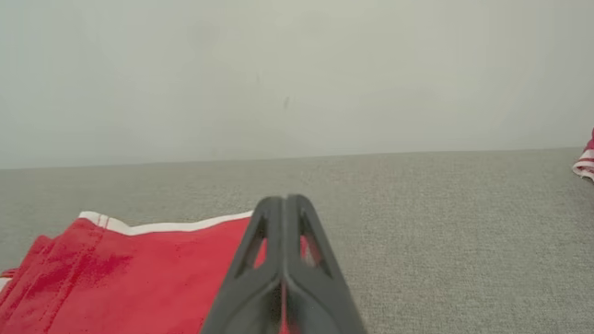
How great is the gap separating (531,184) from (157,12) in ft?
1.589

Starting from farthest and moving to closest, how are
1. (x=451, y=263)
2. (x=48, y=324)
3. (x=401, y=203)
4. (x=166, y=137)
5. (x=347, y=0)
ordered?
(x=166, y=137) > (x=347, y=0) > (x=401, y=203) > (x=451, y=263) > (x=48, y=324)

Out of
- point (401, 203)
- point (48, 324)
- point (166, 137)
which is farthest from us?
point (166, 137)

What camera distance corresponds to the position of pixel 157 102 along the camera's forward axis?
2.114ft

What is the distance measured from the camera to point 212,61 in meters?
0.605

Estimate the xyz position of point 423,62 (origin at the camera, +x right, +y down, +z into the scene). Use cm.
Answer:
(15.2, -12.8, 55.7)

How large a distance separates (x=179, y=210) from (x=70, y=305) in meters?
0.155

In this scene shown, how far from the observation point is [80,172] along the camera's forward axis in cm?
47.5

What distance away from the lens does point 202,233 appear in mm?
256

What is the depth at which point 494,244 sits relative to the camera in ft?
0.917

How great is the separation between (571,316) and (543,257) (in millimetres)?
48

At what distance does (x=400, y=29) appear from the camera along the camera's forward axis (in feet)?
1.794

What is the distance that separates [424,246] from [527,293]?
2.60 inches

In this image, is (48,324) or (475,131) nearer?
(48,324)

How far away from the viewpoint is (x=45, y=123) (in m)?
0.695

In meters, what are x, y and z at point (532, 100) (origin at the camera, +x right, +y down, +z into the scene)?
(0.286, -0.081, 0.552)

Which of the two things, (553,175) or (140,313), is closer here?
(140,313)

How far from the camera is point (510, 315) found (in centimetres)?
22.7

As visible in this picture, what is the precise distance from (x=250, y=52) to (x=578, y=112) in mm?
413

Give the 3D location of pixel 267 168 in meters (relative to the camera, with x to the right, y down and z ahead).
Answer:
(-0.029, 0.001, 0.428)

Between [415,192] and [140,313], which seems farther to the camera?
[415,192]

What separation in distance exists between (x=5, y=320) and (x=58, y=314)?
0.89 inches

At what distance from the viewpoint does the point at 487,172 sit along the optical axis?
1.211 feet
